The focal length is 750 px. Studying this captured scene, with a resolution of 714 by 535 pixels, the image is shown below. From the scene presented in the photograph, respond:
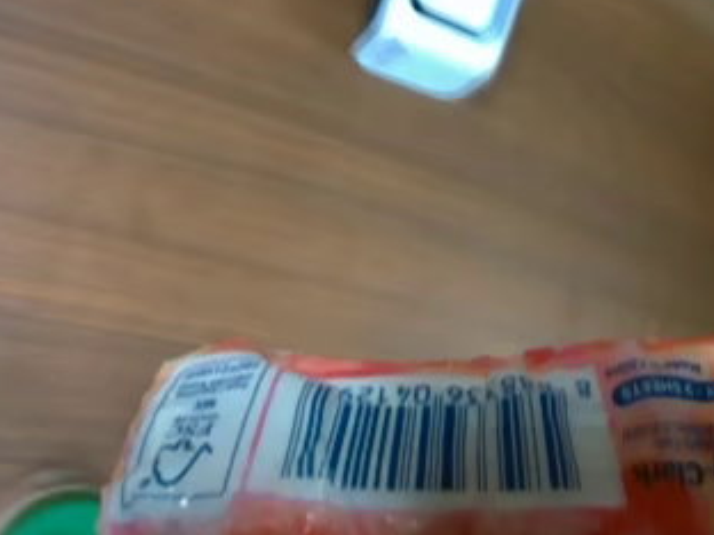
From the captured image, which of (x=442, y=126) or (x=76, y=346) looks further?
(x=442, y=126)

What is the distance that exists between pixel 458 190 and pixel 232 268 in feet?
0.58

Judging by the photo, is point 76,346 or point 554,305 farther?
point 554,305

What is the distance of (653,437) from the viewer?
0.208 ft

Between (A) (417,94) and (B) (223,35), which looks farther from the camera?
(A) (417,94)

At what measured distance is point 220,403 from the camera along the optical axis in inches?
3.02

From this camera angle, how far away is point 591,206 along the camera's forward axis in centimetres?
61.0

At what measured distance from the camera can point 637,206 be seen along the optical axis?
0.63m

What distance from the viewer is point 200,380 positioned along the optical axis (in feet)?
0.26

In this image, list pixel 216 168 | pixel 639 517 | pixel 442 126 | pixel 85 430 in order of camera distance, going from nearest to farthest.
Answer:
pixel 639 517 → pixel 85 430 → pixel 216 168 → pixel 442 126

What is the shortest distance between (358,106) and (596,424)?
1.576 feet

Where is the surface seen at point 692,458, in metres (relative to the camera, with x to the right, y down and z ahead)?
(0.029, 0.017, 0.061)

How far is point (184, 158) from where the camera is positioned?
1.581 ft

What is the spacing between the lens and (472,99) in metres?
0.57

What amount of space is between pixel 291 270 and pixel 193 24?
0.548 ft

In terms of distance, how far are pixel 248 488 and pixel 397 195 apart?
476 millimetres

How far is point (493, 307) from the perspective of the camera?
0.57m

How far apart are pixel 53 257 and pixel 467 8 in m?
0.29

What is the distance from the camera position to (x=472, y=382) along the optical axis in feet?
0.24

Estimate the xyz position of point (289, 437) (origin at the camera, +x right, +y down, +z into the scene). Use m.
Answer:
(-0.006, 0.016, 0.072)

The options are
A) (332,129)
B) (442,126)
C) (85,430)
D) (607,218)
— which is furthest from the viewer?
(607,218)

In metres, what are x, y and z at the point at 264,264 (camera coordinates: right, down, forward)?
(-0.057, -0.003, 0.499)
